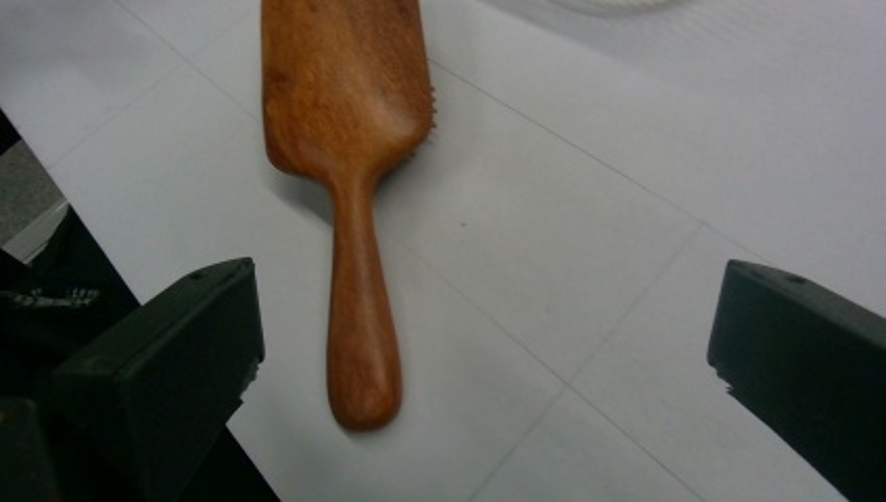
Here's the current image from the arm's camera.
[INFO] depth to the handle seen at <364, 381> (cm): 17.4
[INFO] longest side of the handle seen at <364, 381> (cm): 9.9
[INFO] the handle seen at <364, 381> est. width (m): 0.023
